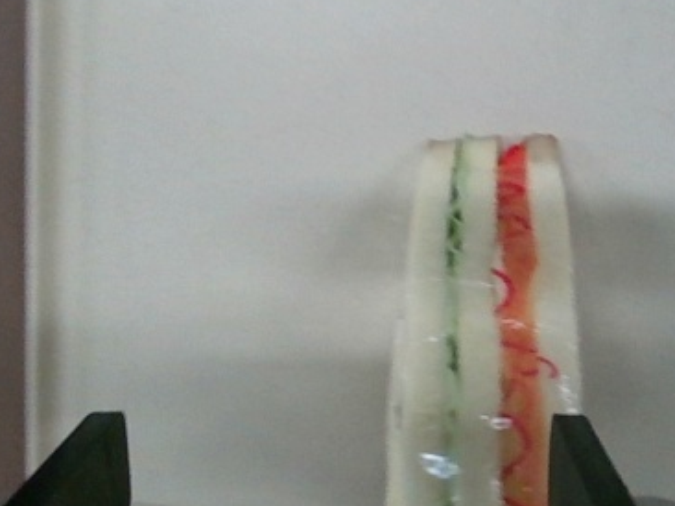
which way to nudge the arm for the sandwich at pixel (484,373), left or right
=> Measured against the claw, the sandwich at pixel (484,373) lies right.
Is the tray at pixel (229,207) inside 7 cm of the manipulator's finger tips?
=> no
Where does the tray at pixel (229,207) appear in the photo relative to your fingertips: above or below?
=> The tray at pixel (229,207) appears above the fingertips in the photo.
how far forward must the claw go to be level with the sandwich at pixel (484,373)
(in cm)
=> The sandwich at pixel (484,373) lies ahead of the gripper tips, along the gripper axis, by 3.7 cm.
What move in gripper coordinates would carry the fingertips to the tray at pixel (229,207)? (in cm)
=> The fingertips will meet the tray at pixel (229,207) after a gripper-frame move of 5.1 cm to the left, 3.0 cm up and 11.5 cm forward.
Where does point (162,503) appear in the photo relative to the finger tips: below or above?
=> In the photo, point (162,503) is below the finger tips.
